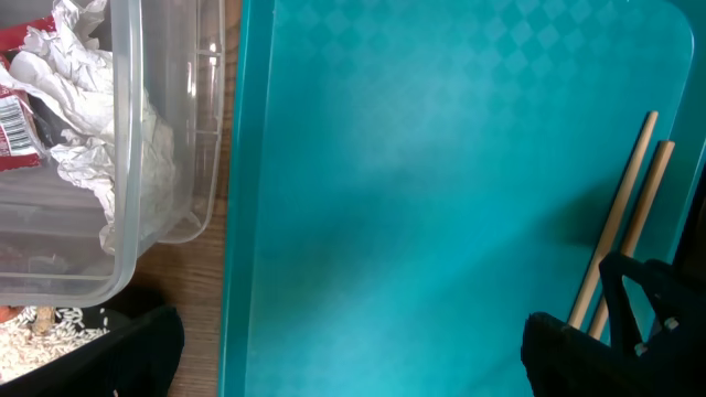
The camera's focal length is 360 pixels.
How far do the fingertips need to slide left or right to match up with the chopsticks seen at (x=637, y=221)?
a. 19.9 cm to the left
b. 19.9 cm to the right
b
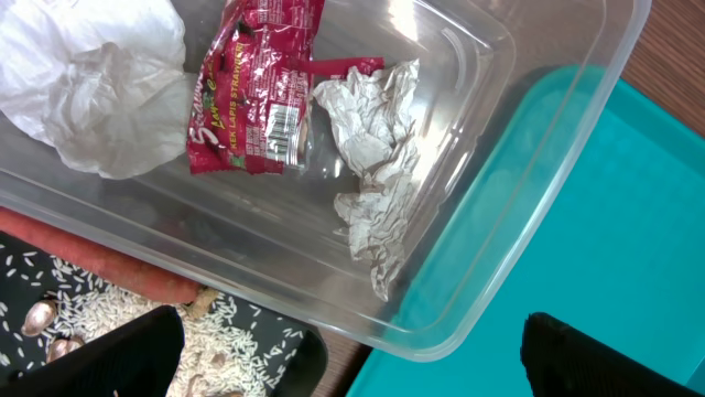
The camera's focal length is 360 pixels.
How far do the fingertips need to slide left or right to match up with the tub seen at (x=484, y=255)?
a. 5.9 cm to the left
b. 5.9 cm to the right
b
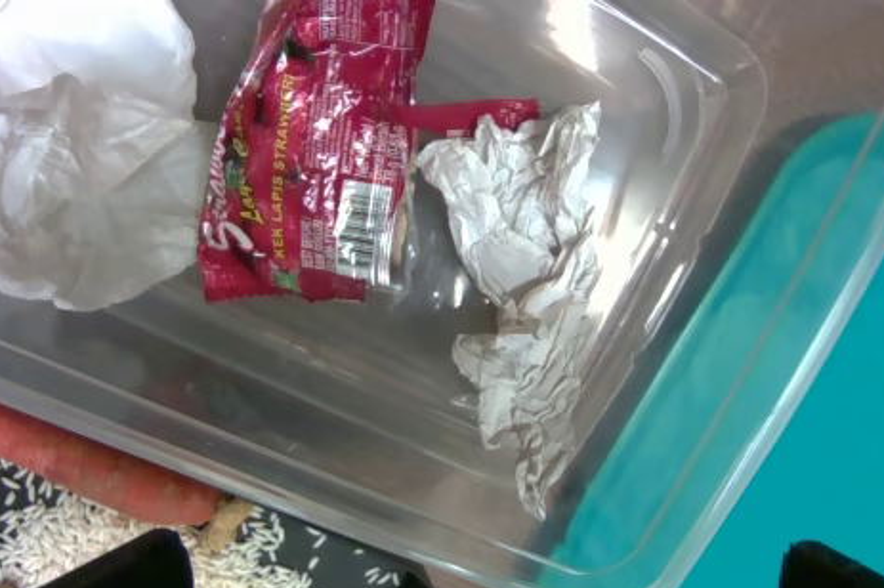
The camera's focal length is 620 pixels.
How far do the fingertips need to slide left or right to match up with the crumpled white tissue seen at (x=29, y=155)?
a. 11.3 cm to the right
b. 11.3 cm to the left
b
